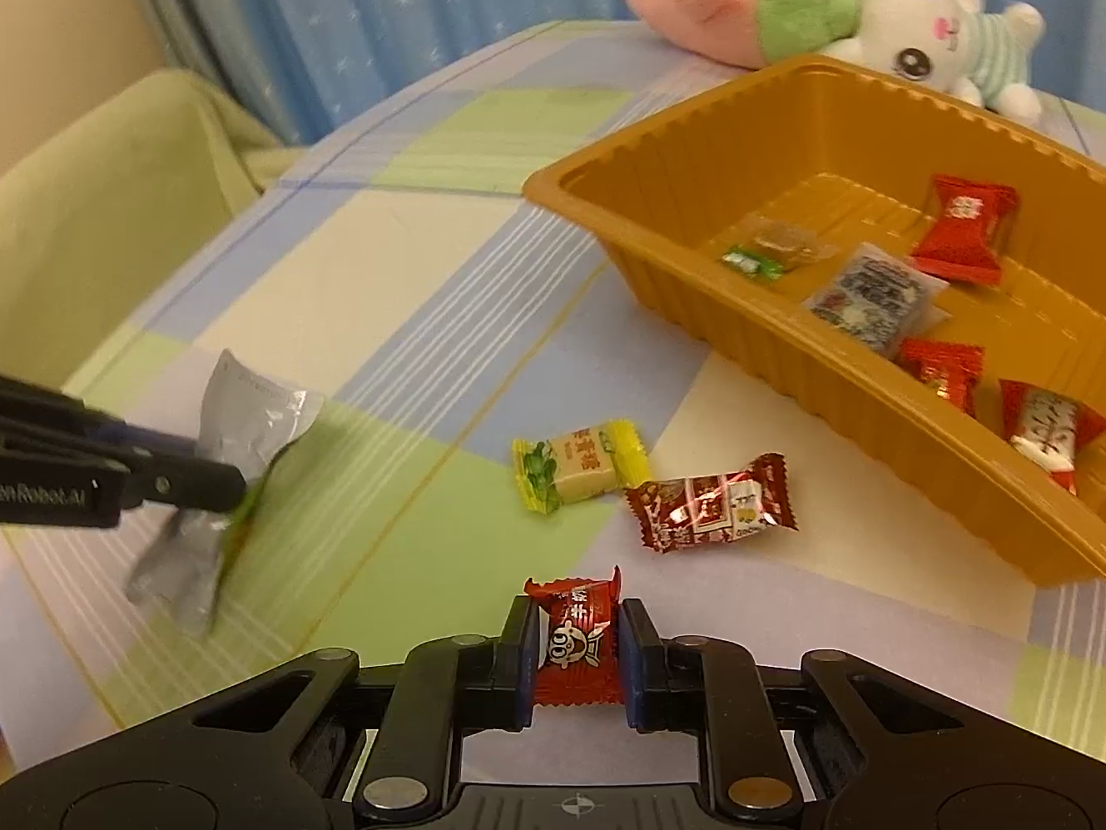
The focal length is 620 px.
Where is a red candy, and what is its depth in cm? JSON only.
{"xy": [575, 634], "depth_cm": 13.6}
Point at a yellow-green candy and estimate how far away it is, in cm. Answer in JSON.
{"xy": [579, 464], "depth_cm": 21.2}
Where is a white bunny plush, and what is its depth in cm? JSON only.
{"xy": [937, 31], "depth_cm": 31.9}
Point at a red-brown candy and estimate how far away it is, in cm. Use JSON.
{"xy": [708, 514], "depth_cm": 18.8}
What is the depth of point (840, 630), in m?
0.171
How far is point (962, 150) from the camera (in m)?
0.240
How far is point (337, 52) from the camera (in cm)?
92.0
